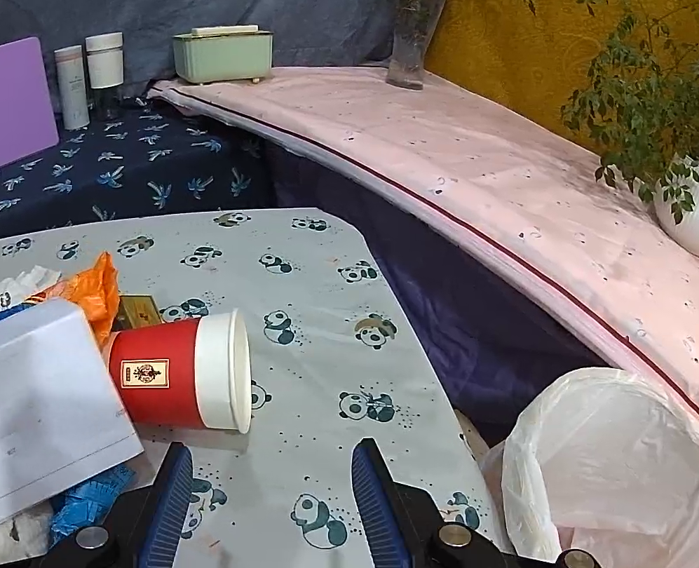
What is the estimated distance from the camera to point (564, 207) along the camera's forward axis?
52.5 centimetres

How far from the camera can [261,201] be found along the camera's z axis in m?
0.824

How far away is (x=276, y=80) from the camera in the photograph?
877mm

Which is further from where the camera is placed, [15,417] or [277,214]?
[277,214]

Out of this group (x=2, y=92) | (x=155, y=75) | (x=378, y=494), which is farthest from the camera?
(x=155, y=75)

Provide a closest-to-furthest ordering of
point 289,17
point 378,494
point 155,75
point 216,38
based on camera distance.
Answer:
point 378,494 → point 216,38 → point 155,75 → point 289,17

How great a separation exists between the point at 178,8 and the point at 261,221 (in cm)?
72.0

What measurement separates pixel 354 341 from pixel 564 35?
93.6 cm

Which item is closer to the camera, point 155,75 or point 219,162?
point 219,162

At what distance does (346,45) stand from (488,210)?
2.967 feet

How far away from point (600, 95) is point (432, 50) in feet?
2.162

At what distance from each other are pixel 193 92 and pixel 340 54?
0.528m

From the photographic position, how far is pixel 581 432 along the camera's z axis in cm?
32.9

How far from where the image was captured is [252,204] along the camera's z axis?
81.5 centimetres

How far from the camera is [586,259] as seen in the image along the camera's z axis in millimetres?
399

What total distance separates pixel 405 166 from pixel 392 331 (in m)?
0.236

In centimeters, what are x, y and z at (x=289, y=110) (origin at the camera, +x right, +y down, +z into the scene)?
(-7.9, -26.1, 61.0)

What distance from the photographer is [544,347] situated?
1.732ft

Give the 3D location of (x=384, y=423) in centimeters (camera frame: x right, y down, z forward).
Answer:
(2.3, 8.3, 25.2)

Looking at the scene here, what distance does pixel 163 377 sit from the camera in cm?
19.4

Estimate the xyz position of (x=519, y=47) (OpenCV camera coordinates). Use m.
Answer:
(0.439, -0.590, 0.903)

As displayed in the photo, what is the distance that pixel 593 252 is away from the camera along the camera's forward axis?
431 millimetres

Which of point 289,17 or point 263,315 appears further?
point 289,17
